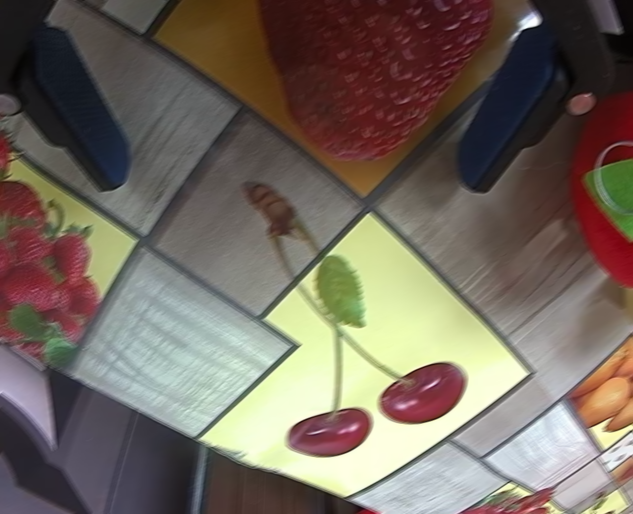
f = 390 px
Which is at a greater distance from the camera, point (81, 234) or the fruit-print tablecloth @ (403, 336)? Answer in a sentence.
Between point (81, 234) and the fruit-print tablecloth @ (403, 336), the object deeper in the scene is the fruit-print tablecloth @ (403, 336).
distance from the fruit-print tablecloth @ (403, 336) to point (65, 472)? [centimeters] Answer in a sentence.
The distance of the fruit-print tablecloth @ (403, 336) from point (65, 472) is about 38.4 cm.
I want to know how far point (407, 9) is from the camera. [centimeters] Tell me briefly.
The distance between the lens and point (407, 9) is 9.1 cm.
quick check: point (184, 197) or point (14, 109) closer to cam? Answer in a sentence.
Of point (184, 197) and point (14, 109), the lower depth value goes to point (14, 109).
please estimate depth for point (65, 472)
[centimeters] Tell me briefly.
The image puts point (65, 472) at a depth of 30.1 cm.
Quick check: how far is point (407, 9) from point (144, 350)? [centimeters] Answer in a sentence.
The vector from point (407, 9) to point (144, 350) has a length of 14.7 cm.
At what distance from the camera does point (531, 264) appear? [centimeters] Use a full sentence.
The distance from the camera to point (531, 264) comes out to 13.4 cm.
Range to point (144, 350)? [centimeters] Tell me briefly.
Point (144, 350) lies at roughly 13.8 cm from the camera.
